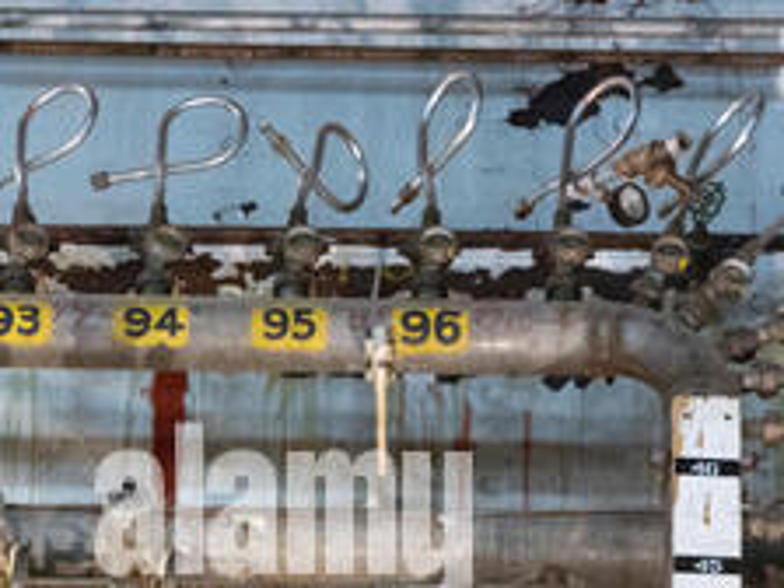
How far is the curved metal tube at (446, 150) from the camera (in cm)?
639.8
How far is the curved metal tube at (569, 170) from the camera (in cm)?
640.2
